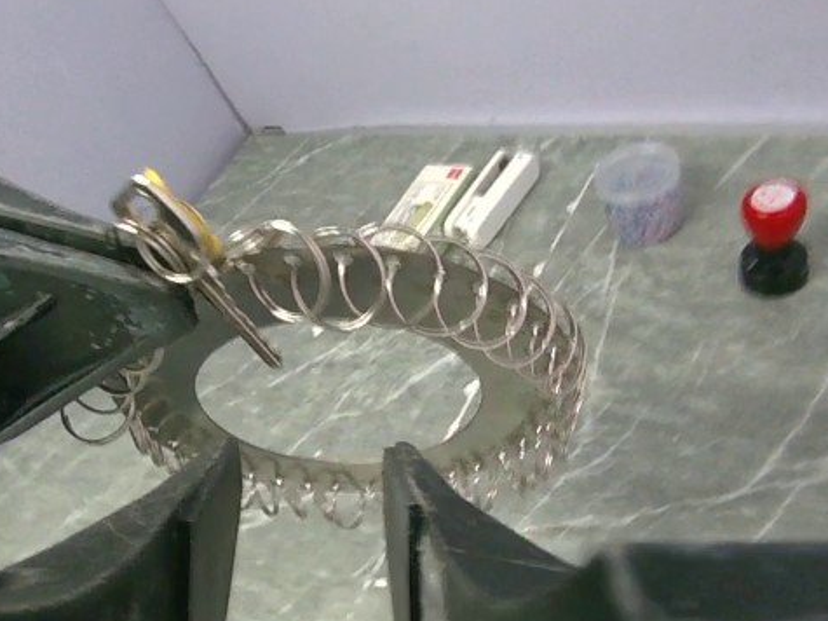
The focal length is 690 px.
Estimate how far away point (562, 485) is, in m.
0.453
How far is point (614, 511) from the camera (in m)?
0.427
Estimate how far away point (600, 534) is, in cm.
42.3
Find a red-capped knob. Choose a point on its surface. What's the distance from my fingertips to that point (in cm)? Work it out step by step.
Where the fingertips would meet: pixel (324, 447), depth ≈ 14.9 cm
Red-capped knob: pixel (773, 208), depth ≈ 41.5 cm
Forward = object depth - fingertip depth = 41.5 - 14.9 = 26.6 cm
Right of the fingertips ≈ 26.9 cm
Down from the fingertips ≈ -11.6 cm
Straight-line distance = √(forward² + right² + down²) = √(26.6² + 26.9² + (-11.6)²) = 39.6 cm
